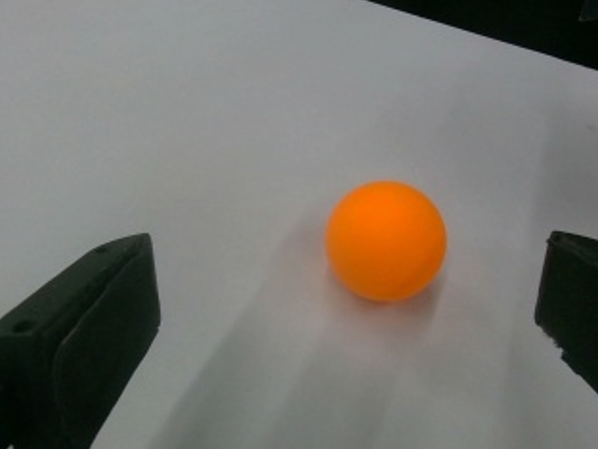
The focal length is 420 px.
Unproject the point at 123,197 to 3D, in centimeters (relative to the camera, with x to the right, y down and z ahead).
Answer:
(-7.2, -1.1, 17.1)

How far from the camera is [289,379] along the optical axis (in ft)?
0.418

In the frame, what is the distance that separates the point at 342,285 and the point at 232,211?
0.182 feet

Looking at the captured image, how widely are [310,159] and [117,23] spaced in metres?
0.176

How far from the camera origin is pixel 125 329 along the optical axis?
7.6 cm

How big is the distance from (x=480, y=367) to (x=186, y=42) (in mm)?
246

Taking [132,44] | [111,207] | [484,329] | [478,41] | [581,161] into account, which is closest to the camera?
[484,329]

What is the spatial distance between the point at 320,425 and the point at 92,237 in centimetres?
10.6

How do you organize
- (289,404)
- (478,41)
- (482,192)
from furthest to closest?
(478,41) > (482,192) > (289,404)

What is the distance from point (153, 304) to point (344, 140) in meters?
0.148

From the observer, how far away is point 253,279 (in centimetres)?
15.1

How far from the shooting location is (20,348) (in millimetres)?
54

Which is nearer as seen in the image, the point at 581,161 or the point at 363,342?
the point at 363,342

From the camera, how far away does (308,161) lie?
19.7 cm

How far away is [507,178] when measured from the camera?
0.664 ft

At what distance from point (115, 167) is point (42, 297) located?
0.131 metres

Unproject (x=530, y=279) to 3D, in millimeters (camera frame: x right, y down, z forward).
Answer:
(91, 22, 162)

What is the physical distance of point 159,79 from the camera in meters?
0.233

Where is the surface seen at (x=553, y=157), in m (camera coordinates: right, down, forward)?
(0.135, -0.036, 0.217)

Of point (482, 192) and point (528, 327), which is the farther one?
point (482, 192)

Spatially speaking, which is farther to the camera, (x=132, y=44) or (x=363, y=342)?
(x=132, y=44)

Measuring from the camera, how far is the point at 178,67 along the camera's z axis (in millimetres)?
243

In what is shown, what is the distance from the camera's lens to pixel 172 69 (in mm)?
242
